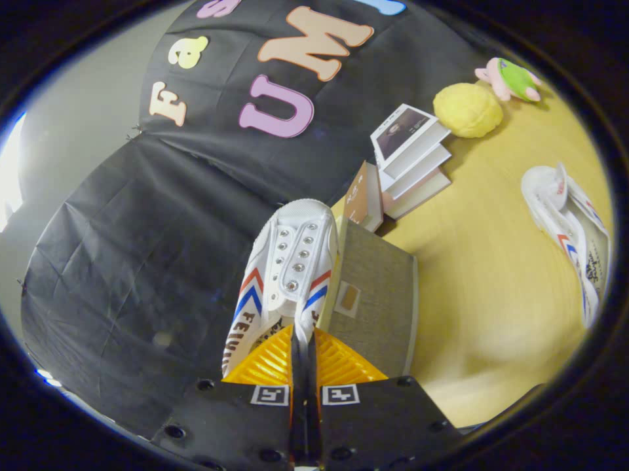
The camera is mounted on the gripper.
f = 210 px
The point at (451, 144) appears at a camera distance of 40.4 cm.
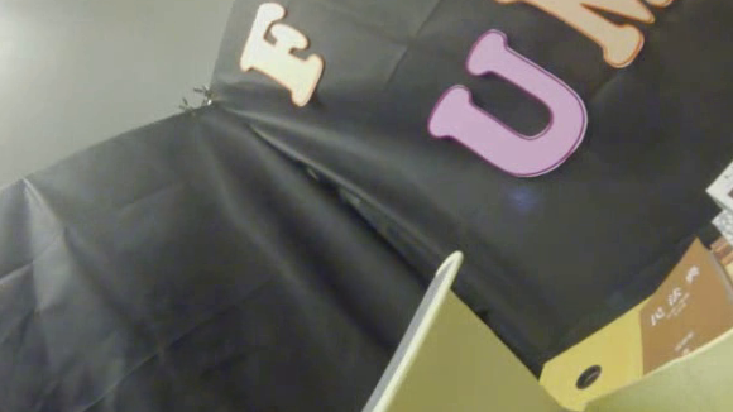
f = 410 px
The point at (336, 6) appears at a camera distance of 108.5 cm.
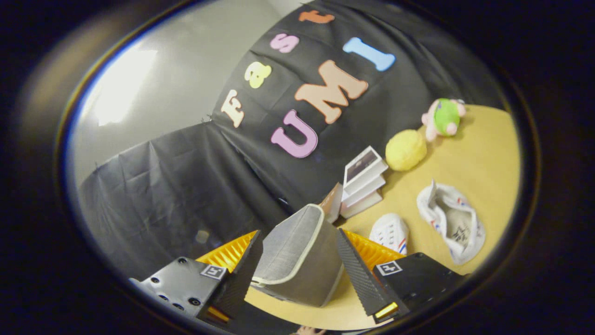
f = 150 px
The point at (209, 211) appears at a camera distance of 90.0 cm.
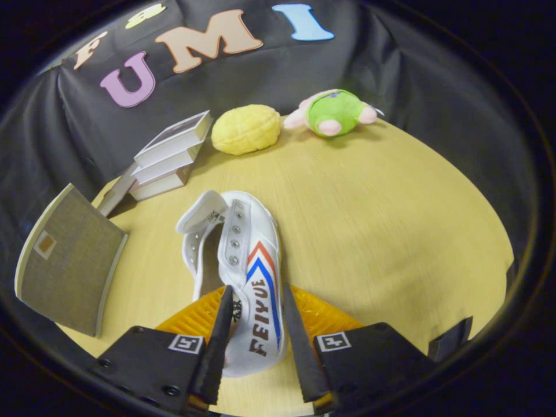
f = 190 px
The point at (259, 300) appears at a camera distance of 12.6 cm.
